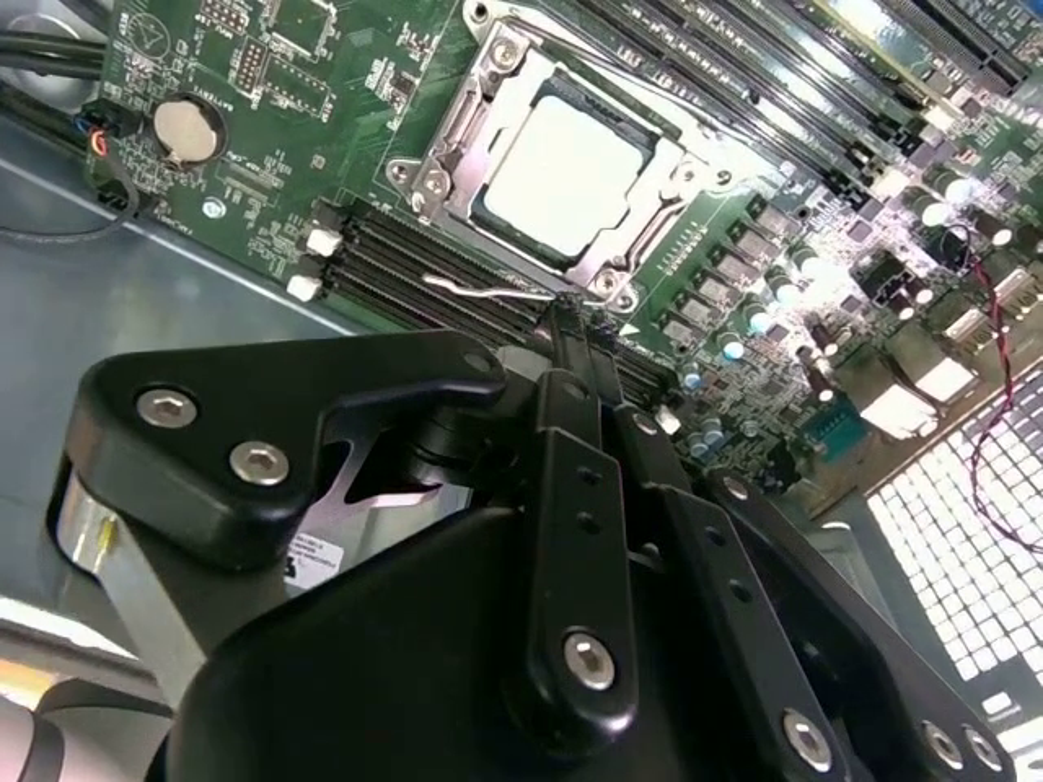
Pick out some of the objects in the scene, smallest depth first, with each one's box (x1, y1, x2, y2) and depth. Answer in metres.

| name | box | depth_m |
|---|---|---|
| black memory slot | [882, 0, 1030, 96] | 0.186 |
| black memory slot | [701, 0, 882, 129] | 0.189 |
| black memory slot | [624, 0, 856, 158] | 0.190 |
| black memory slot | [766, 0, 926, 112] | 0.194 |
| black memory slot | [577, 0, 833, 179] | 0.197 |
| red wire | [90, 130, 108, 158] | 0.197 |
| red wire | [968, 231, 1043, 554] | 0.205 |
| black cable | [0, 148, 140, 244] | 0.207 |
| black cable | [0, 31, 106, 62] | 0.211 |
| black cable | [0, 51, 101, 81] | 0.212 |
| green motherboard | [101, 0, 1043, 474] | 0.216 |
| black cable | [0, 83, 88, 156] | 0.229 |
| black memory slot | [331, 207, 671, 401] | 0.238 |

